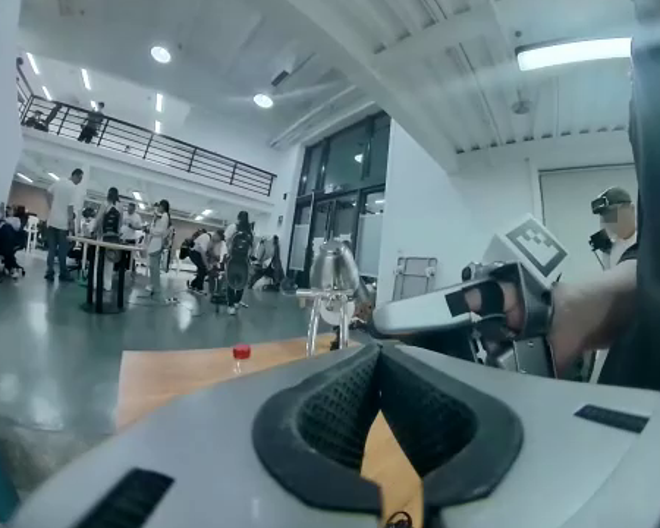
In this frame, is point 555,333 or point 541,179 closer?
point 555,333

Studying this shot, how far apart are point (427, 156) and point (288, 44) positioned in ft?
10.34

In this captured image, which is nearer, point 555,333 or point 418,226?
point 555,333

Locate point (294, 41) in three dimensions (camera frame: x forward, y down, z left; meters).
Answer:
(2.759, -3.705, 0.814)

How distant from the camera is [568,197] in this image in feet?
5.31

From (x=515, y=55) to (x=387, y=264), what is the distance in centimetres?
291.8

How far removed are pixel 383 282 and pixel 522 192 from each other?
7.627 feet

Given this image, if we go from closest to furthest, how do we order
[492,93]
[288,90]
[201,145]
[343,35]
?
[343,35] → [492,93] → [288,90] → [201,145]

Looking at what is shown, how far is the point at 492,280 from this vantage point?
0.14m

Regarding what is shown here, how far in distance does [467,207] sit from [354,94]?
10.385ft

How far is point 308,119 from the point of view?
4570 mm

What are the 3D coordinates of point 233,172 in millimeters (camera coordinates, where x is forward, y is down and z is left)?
(5261, -2235, 2484)

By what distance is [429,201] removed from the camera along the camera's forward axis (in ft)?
9.37

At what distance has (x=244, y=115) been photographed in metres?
4.92

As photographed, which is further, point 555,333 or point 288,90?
point 288,90

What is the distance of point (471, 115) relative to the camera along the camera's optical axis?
170.6cm

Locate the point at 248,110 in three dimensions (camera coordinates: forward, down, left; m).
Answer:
(4.738, -3.686, 2.163)

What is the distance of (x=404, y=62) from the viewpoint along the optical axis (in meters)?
1.28

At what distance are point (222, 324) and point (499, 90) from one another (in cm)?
381.2

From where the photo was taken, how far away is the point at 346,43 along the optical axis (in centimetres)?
114.5

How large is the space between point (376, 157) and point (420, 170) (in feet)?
3.97

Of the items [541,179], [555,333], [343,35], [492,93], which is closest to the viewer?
[555,333]

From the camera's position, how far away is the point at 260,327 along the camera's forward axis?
2684mm
